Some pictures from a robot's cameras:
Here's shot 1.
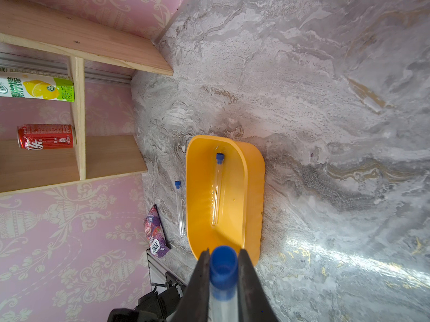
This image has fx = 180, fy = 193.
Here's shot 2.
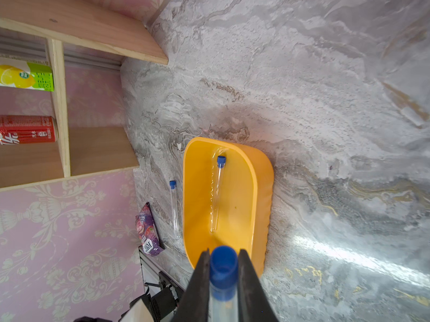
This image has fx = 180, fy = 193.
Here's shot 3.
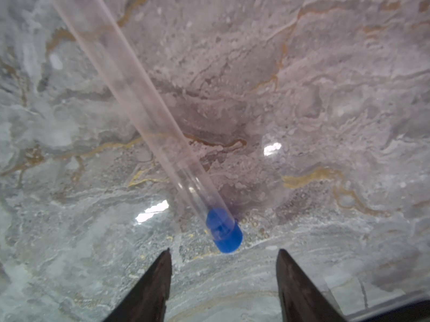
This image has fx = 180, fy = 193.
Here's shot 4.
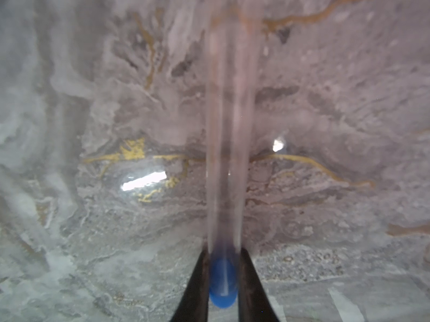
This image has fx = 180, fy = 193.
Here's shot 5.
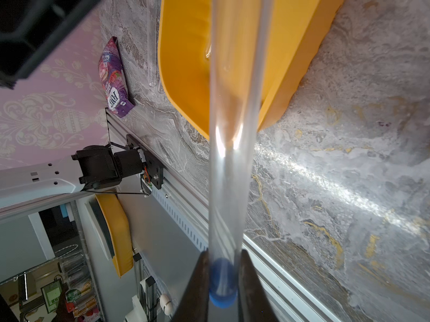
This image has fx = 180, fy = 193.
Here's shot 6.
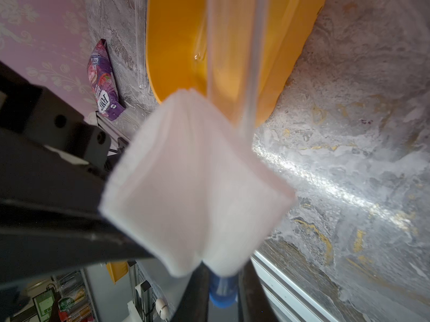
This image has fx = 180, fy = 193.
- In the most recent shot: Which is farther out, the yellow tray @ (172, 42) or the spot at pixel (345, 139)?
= yellow tray @ (172, 42)
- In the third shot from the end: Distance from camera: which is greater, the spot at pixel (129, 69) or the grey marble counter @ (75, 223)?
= grey marble counter @ (75, 223)
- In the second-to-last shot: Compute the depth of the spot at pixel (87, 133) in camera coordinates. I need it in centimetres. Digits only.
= 67.8
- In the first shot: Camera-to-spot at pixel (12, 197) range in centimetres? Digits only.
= 59.9
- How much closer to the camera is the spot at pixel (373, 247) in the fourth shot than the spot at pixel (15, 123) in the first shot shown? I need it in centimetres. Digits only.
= 51.1
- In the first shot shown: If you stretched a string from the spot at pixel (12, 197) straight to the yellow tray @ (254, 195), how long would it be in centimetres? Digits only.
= 77.5
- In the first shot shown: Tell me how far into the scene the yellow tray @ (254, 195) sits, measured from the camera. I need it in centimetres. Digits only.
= 27.9
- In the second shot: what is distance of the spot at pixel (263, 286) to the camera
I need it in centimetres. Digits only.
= 31.6
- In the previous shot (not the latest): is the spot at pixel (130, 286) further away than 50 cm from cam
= yes
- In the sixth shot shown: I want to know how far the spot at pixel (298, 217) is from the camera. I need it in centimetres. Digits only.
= 20.0
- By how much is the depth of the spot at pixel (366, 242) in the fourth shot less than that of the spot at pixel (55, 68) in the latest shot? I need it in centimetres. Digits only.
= 45.8
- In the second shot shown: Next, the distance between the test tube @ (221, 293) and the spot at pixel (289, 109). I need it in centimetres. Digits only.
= 22.4
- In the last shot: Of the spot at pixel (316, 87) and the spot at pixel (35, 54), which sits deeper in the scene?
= spot at pixel (35, 54)
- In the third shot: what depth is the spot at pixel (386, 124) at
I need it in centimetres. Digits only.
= 8.5
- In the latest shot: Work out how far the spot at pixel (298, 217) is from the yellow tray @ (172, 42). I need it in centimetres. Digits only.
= 24.2
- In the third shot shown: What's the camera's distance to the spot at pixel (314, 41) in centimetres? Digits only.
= 7.1
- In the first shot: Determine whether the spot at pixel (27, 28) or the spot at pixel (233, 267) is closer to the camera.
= spot at pixel (233, 267)
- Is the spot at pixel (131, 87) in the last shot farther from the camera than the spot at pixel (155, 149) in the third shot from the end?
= yes
